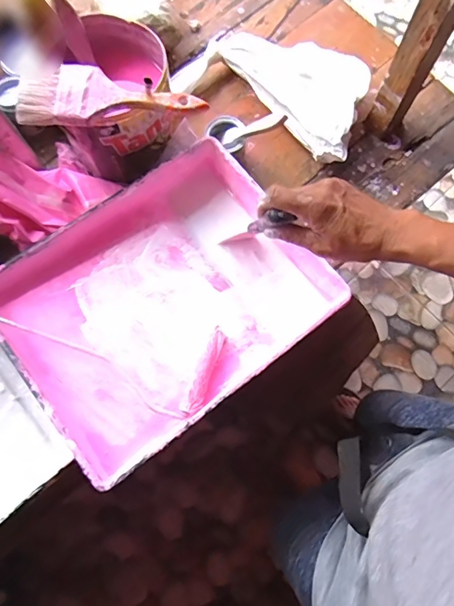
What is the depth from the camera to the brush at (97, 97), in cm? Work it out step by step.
Edges: (17, 99), (207, 104)
Actual span across the view: about 21.1 cm
Span in the image = sqrt((207 - 17)^2 + (104 - 99)^2) = 190 px
Focal length: about 440 px
Depth = focal length * actual span / span in the image = 440 * 21.1 / 190 = 48.9 cm
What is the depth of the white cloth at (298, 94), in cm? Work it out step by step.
Edges: (229, 35), (345, 159)
Actual span across the view: about 24.3 cm
Span in the image = sqrt((345 - 229)^2 + (159 - 35)^2) = 170 px
Depth = focal length * actual span / span in the image = 440 * 24.3 / 170 = 62.9 cm
